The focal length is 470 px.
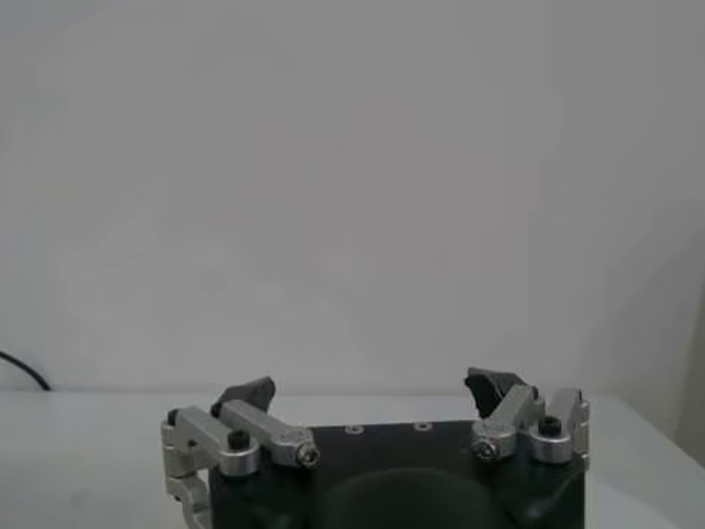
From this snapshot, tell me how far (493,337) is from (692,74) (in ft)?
1.139

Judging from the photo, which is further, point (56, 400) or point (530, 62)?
point (56, 400)

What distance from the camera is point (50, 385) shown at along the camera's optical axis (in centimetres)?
61.4

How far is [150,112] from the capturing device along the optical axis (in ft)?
1.776

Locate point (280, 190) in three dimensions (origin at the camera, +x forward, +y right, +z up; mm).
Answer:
(548, -83, 85)

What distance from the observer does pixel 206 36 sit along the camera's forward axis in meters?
0.522

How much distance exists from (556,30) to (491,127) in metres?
0.115

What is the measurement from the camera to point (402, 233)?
0.548 metres

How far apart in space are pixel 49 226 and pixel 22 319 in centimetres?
13.2

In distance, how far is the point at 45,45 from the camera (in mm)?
535

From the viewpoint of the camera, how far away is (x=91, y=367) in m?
0.607

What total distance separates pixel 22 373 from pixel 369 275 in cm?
47.7

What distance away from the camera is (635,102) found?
504 millimetres

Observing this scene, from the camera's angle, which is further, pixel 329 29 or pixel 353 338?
pixel 353 338

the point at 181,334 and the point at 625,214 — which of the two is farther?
the point at 181,334

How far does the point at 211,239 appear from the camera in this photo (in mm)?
565

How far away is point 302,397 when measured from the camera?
0.579 m

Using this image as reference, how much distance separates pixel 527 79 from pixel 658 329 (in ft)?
1.052

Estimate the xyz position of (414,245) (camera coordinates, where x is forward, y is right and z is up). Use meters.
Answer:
(0.549, 0.071, 0.022)

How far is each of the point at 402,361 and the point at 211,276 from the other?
0.834 ft

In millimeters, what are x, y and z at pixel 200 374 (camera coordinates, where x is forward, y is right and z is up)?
(599, -195, -140)
